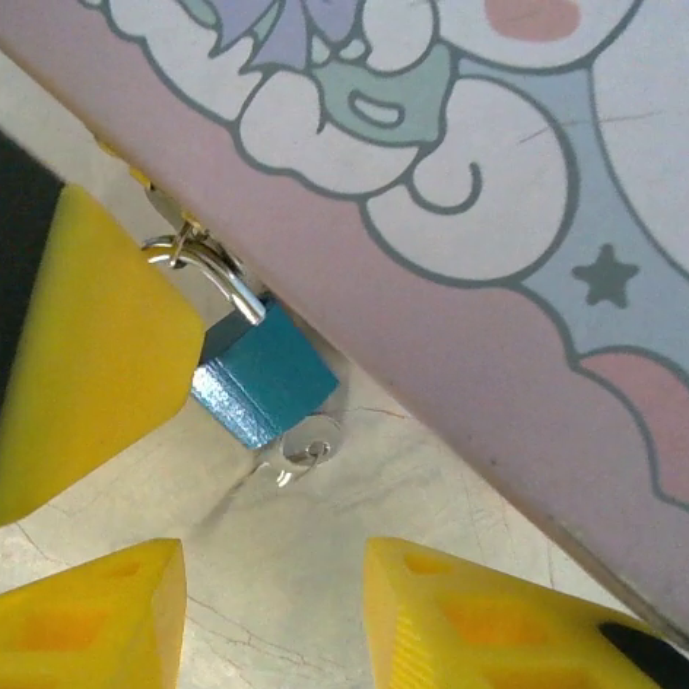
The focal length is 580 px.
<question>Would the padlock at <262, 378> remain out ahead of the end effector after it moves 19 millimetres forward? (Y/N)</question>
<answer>Y</answer>
